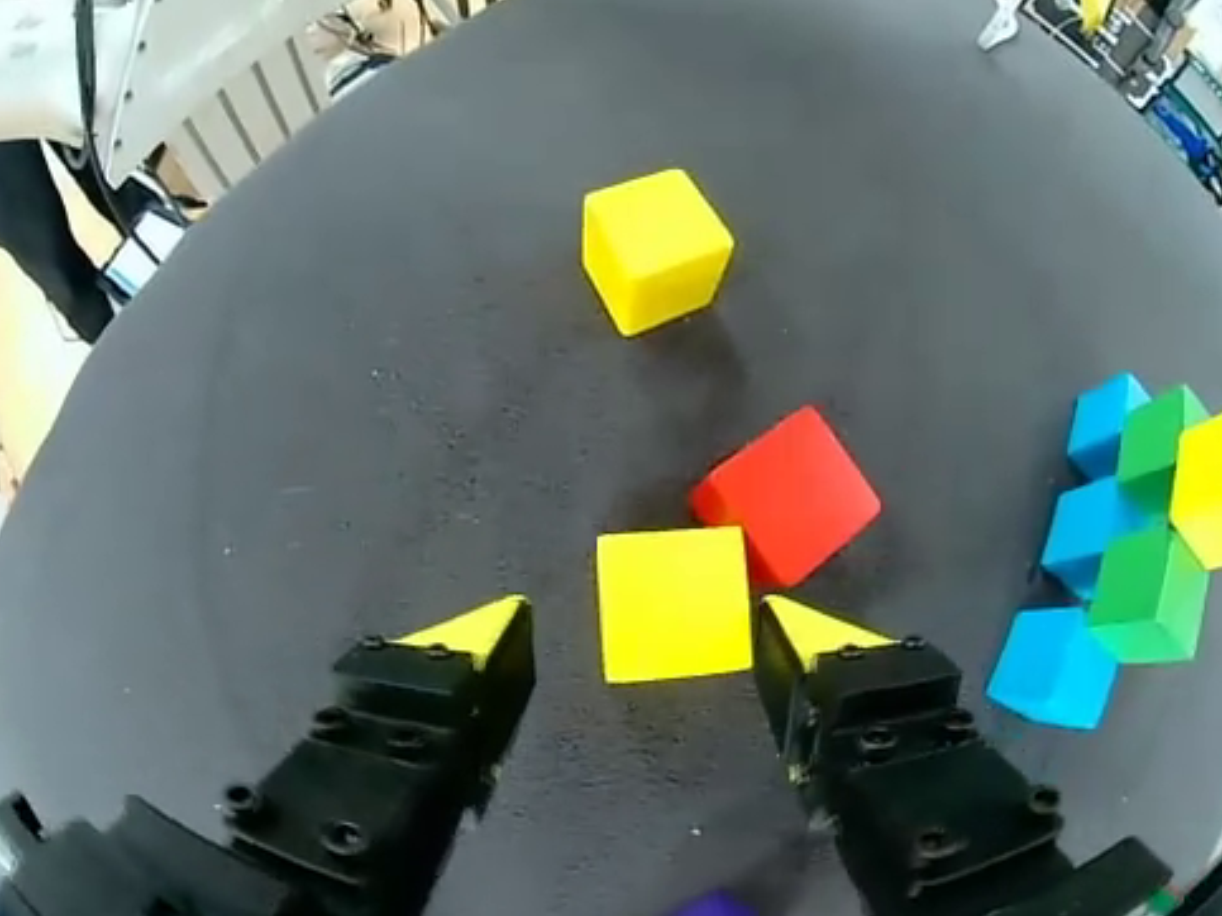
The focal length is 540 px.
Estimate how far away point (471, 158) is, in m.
0.166
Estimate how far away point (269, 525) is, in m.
0.117
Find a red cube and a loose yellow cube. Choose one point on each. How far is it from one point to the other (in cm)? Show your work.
Red cube: pixel (788, 494), depth ≈ 10.8 cm
Loose yellow cube: pixel (676, 606), depth ≈ 9.7 cm
Gap in the image plane ≈ 3.0 cm
Depth gap = 10.8 - 9.7 = 1.1 cm
Total distance = sqrt(gap in the image plane^2 + depth gap^2) = sqrt(3.0^2 + 1.1^2) = 3.2 cm
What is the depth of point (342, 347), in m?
0.138
